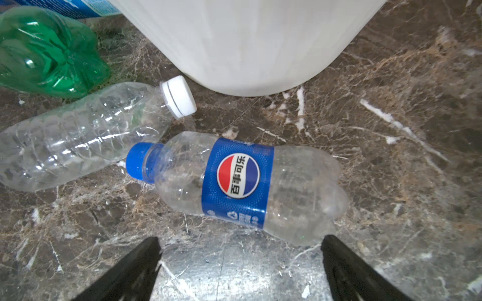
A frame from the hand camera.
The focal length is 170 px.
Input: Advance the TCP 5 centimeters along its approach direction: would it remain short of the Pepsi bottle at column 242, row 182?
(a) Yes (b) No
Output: b
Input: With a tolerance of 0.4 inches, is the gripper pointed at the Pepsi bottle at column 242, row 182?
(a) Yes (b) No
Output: b
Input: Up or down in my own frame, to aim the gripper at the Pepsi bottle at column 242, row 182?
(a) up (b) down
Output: a
